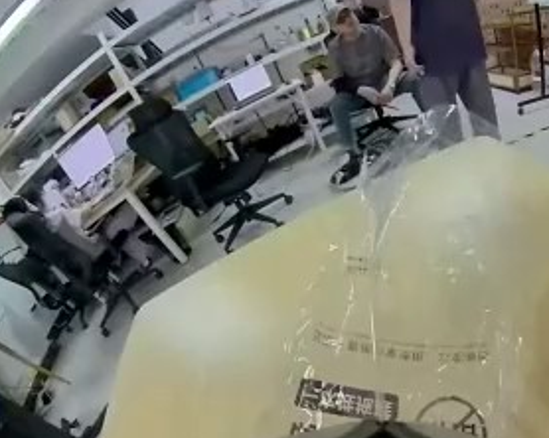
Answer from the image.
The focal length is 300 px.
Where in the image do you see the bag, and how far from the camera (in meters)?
405,302, 0.22 meters
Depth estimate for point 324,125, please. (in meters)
The camera is 2.98 meters from point 324,125.
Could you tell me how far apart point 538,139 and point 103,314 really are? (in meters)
Best guess: 3.71 meters.
